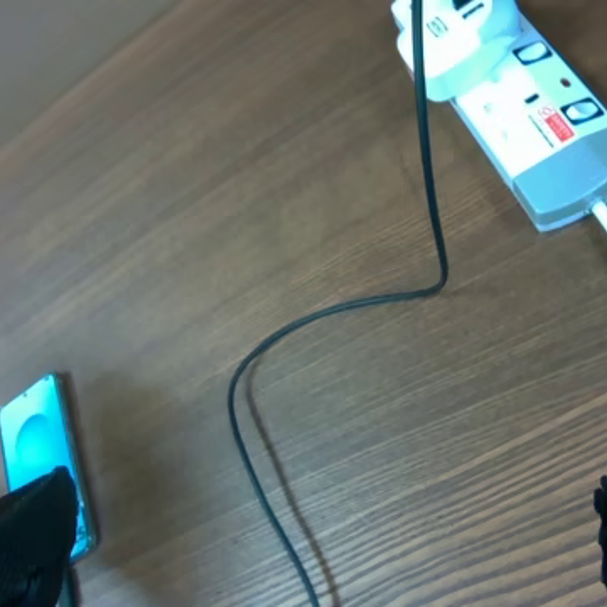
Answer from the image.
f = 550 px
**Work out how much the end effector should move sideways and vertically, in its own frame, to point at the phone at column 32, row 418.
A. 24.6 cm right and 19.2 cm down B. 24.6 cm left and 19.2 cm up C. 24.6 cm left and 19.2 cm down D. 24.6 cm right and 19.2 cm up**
C

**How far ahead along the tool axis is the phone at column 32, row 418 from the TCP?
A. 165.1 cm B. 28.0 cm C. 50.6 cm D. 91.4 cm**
B

